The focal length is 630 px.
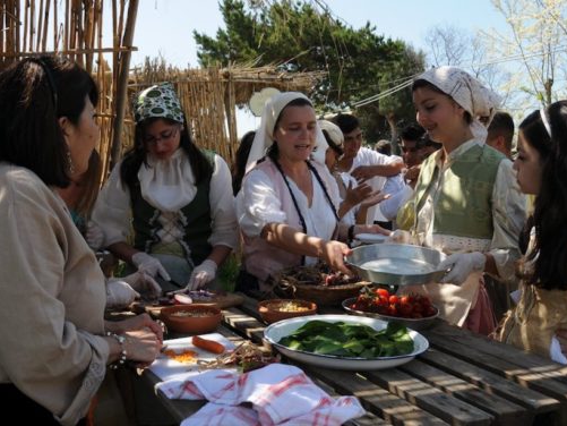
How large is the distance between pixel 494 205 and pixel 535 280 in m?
0.61

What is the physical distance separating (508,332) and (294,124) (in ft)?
4.77

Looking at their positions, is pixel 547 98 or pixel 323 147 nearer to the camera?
pixel 323 147

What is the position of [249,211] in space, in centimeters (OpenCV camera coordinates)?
(-17, -1, 317)

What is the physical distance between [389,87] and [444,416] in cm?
3054

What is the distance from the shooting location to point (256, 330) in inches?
95.0

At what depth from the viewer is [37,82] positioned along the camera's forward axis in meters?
1.67

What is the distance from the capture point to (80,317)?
176 cm

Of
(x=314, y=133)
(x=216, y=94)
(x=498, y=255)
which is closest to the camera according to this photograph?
(x=498, y=255)

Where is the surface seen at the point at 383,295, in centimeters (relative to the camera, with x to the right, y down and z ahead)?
(41, 33, 257)

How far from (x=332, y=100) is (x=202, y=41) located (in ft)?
20.2

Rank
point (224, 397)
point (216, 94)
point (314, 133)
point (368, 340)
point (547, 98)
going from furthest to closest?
1. point (547, 98)
2. point (216, 94)
3. point (314, 133)
4. point (368, 340)
5. point (224, 397)

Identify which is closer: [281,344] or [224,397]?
[224,397]

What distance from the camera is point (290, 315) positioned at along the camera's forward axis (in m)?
2.44

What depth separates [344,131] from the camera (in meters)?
6.31

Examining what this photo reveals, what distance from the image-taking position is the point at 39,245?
60.2 inches

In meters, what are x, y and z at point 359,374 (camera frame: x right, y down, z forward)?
(0.24, 0.50, 1.97)

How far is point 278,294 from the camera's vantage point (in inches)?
112

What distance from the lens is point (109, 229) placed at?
136 inches

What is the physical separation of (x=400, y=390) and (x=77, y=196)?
83.2 inches

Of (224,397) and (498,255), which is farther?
(498,255)

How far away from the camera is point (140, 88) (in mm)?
8228

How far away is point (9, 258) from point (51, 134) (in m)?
0.37
